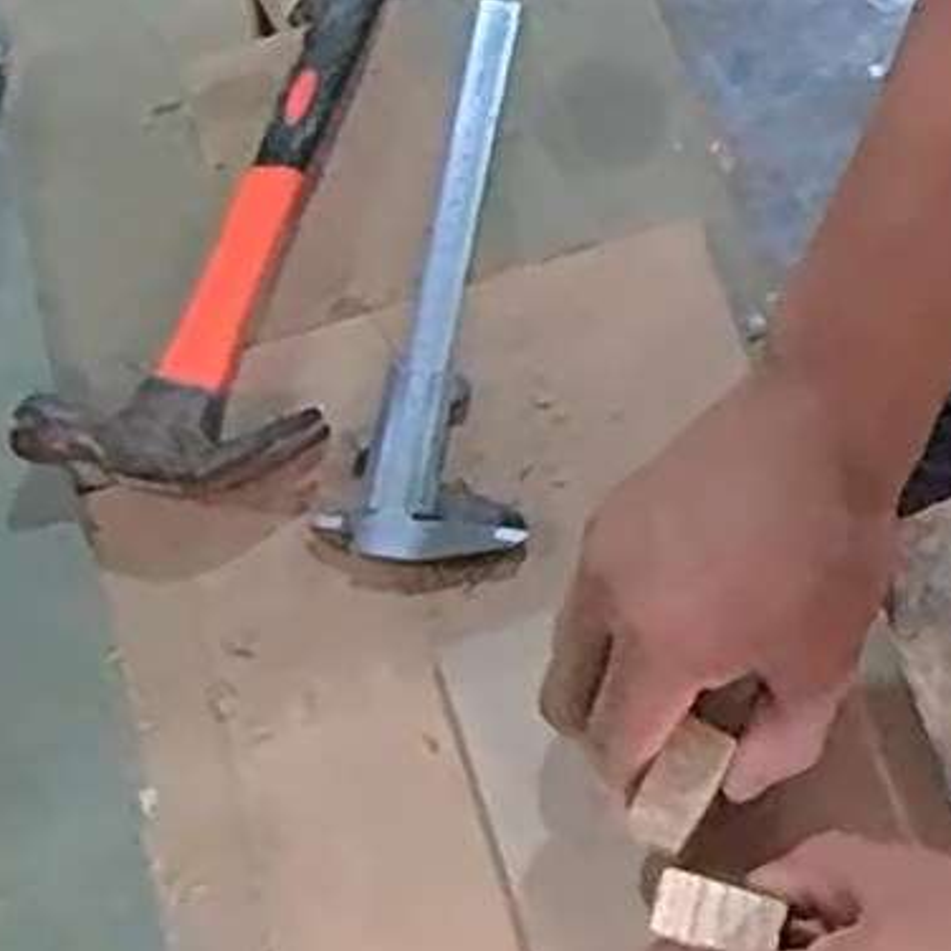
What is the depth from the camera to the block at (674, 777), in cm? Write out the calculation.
Opposite edges: (713, 725), (645, 846)
Physical size across the line of sight ≈ 4.0 cm
Apparent size = √((713 − 645)² + (846 − 725)²) = 139 px
Focal length ≈ 1550 px
Distance from the camera = focal length × physical size ÷ apparent size = 1550 × 4.0 ÷ 139 = 44.6 cm
